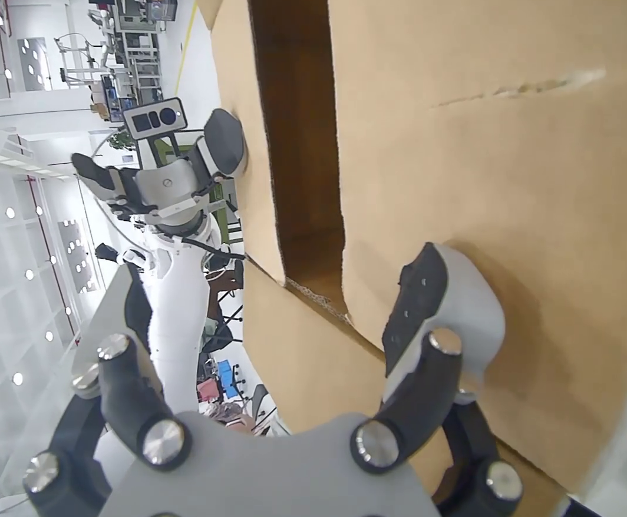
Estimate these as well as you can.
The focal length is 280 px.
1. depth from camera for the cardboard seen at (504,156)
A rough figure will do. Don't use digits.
nine centimetres
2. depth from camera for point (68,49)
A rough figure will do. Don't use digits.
four hundred seventeen centimetres
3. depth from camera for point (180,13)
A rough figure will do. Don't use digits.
two hundred ninety-six centimetres
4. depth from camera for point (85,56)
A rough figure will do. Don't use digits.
four hundred twenty-seven centimetres
